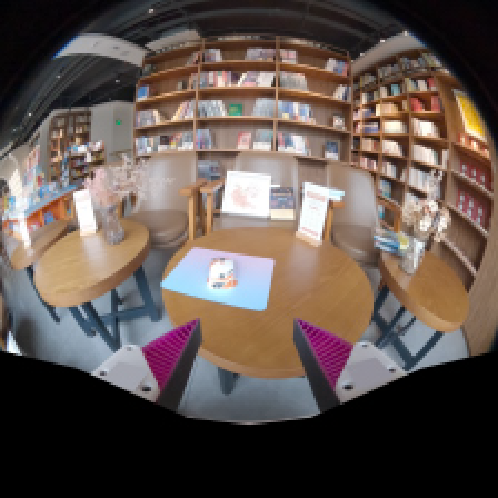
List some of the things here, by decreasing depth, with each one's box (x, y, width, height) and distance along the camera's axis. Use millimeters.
1. dark book: [325, 140, 15, 20]; 1870 mm
2. brown leather chair: [127, 151, 80, 98]; 1261 mm
3. brown leather chair: [200, 151, 100, 82]; 1210 mm
4. brown leather chair: [327, 162, 71, 105]; 1208 mm
5. white framed picture: [222, 171, 49, 47]; 1187 mm
6. dark book: [269, 187, 27, 33]; 1177 mm
7. white sign stand: [296, 182, 33, 65]; 639 mm
8. glass vase: [100, 202, 24, 43]; 572 mm
9. blue pink mouse pad: [162, 247, 114, 64]; 512 mm
10. round wooden side table: [162, 227, 212, 167]; 486 mm

